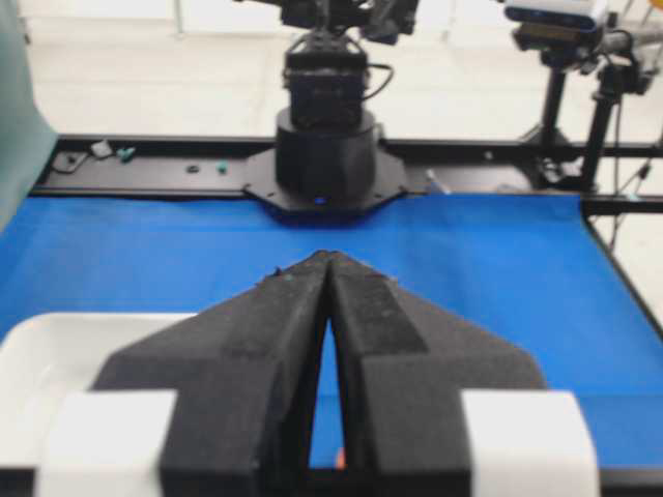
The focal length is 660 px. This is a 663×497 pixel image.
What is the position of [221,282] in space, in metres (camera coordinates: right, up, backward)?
(-0.094, -0.036, -0.630)

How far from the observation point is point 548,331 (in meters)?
0.10

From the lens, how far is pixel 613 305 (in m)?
0.61

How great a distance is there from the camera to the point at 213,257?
0.67 m

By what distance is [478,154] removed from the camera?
0.88 meters

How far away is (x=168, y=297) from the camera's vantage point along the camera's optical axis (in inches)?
5.13

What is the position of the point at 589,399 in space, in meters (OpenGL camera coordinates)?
(0.036, -0.021, -0.087)

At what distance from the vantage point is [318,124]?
2.295 feet

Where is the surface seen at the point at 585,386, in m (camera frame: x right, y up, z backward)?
(0.036, -0.019, -0.088)

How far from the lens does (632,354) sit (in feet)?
0.30

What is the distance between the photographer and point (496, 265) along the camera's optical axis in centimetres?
66.4

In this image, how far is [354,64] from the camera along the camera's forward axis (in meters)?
0.67
